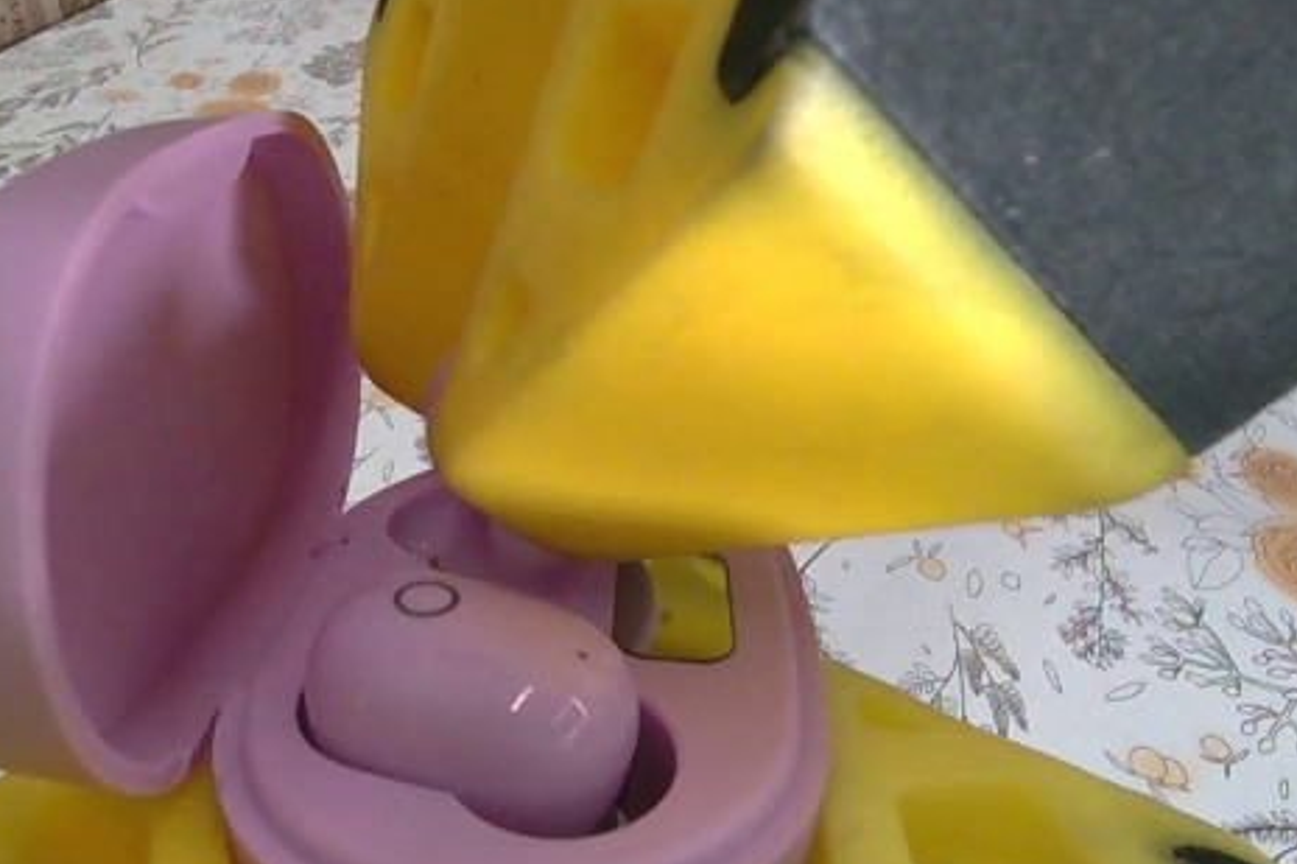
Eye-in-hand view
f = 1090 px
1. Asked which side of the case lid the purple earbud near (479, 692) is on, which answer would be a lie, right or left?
left
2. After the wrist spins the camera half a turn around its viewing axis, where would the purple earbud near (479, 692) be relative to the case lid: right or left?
left
